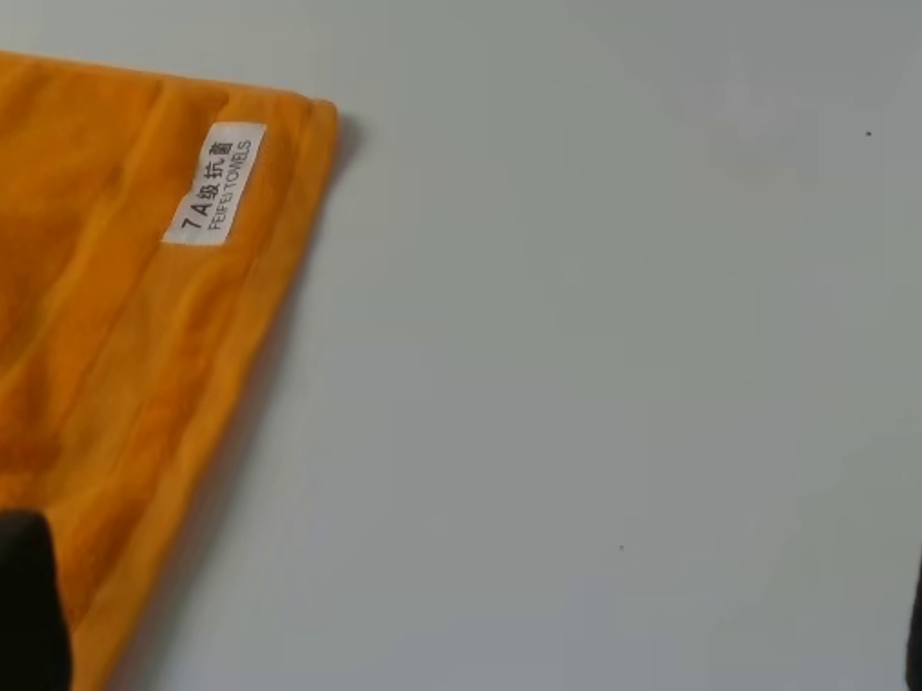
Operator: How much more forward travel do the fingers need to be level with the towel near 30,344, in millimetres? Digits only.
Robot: 298
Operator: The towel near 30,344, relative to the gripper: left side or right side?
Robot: left
